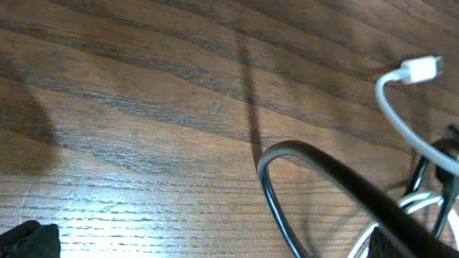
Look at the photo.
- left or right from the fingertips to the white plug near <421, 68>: right
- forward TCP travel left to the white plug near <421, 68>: 3 in
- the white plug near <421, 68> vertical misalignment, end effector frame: up: 1 in
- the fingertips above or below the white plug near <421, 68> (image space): below
